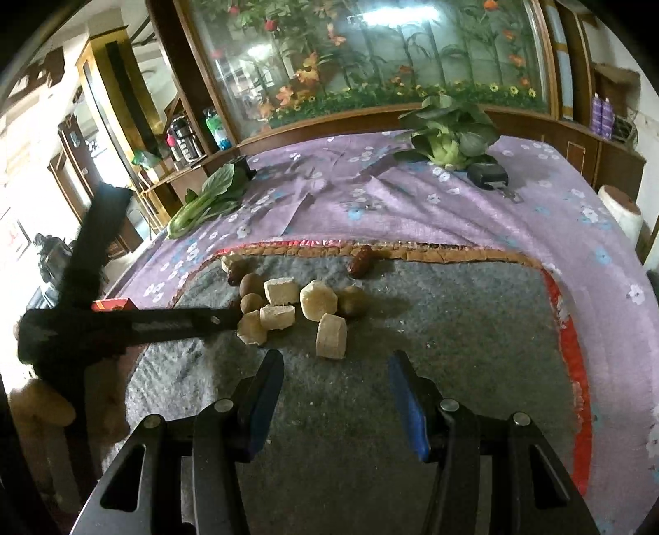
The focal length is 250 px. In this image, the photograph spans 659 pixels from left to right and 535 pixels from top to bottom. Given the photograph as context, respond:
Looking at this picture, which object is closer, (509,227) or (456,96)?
(509,227)

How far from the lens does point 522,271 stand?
0.162 m

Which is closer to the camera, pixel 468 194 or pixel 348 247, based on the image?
pixel 348 247

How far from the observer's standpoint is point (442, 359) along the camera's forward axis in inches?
5.93

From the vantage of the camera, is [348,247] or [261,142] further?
[261,142]

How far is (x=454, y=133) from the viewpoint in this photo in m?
0.275

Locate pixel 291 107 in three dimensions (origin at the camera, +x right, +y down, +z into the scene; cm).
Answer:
(-22.4, -100.8, 109.7)

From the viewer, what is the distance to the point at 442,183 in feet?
1.003

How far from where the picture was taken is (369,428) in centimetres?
13.5

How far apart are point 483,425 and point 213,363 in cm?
19.9

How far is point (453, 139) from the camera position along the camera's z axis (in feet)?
0.922

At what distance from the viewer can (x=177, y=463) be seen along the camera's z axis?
0.188 ft

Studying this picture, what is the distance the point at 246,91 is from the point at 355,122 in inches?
27.52

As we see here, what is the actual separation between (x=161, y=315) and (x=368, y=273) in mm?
162

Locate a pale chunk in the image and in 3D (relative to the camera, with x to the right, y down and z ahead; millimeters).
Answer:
(332,336), at (0, 27, 157)

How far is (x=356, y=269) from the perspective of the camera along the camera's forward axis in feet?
0.697

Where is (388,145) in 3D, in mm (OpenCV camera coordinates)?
(118, -310, 463)

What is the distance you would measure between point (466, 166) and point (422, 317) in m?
0.278
